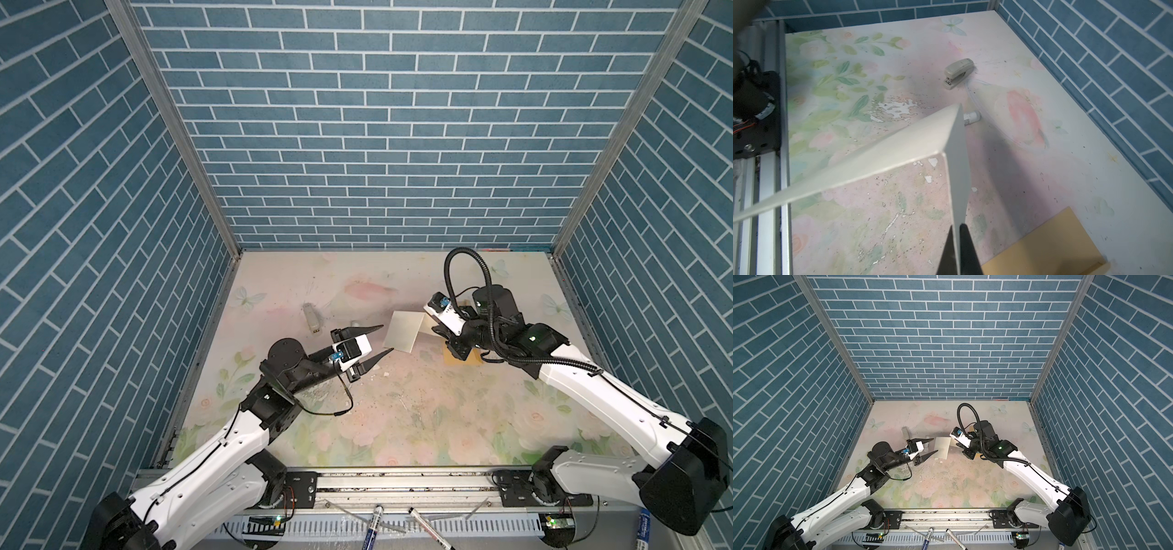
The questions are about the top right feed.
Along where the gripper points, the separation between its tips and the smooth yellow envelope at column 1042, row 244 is 11.6 centimetres.
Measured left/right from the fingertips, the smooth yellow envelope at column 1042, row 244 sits 16.2 centimetres right.
